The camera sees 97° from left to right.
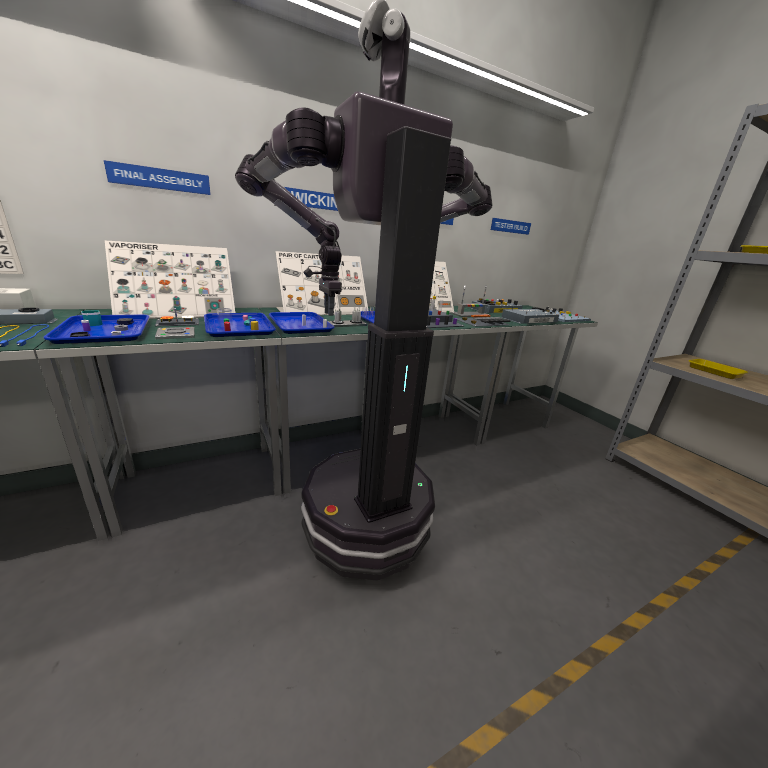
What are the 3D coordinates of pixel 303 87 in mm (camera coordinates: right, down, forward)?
(-335, -1235, 1408)

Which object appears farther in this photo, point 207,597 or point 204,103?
point 204,103

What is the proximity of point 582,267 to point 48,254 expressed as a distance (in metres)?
3.09

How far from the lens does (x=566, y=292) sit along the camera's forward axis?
2.65 m

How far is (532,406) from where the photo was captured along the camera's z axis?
277.8 cm

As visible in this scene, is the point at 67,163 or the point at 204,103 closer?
the point at 67,163

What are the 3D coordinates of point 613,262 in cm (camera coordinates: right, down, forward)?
(162.0, -85.8, 238.7)

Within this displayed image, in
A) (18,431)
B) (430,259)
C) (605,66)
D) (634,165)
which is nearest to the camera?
(430,259)

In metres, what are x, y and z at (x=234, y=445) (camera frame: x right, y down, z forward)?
(-0.824, 0.339, 1.864)

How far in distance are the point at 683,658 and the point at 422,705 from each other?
0.87 m

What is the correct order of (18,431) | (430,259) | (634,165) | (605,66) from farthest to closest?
(634,165), (605,66), (18,431), (430,259)

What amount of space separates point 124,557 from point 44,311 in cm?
91.3

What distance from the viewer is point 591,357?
259.9 cm

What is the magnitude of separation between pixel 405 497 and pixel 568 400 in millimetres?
2164

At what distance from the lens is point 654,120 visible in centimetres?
209.2

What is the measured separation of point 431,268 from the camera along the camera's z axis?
3.013ft

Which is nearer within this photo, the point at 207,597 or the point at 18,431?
the point at 207,597

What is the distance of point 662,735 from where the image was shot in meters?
0.90

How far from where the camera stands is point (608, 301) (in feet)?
8.02

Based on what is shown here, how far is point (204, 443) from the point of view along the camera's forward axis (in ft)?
5.85

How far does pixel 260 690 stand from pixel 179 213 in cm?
167.4

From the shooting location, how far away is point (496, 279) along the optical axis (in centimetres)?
227.4

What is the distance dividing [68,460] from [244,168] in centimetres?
151.2
